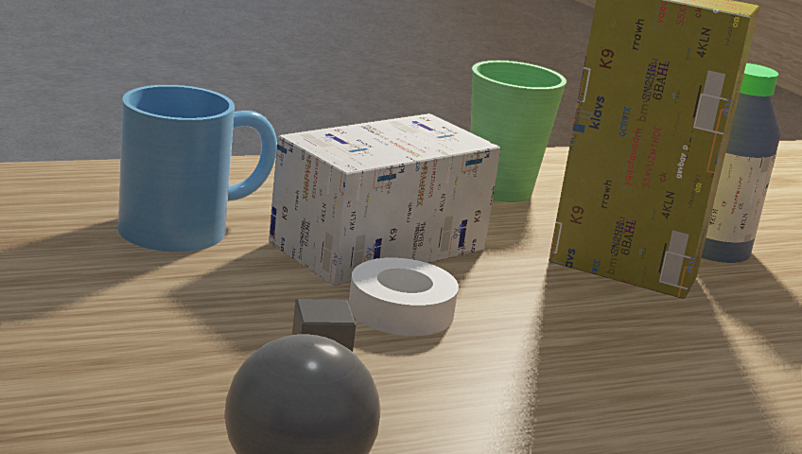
Query: What distance separates the mug at column 183, row 165 from the box at column 651, row 138, in inches? No need to be exact.
Result: 11
Query: Distance from camera: which is greater, the mug at column 183, row 165 or the cup at column 515, row 120?
Result: cup
Query: Camera-to-pixel column 249, row 152 range, in inches? No need to be exact.
Result: 109
Query: Tell me: pixel column 183, row 188 or pixel column 367, row 374, which is nearer the camera?
Result: pixel column 367, row 374
Query: Which of these two is further from the camera: the box at column 651, row 138, pixel column 81, row 40?
Result: pixel column 81, row 40
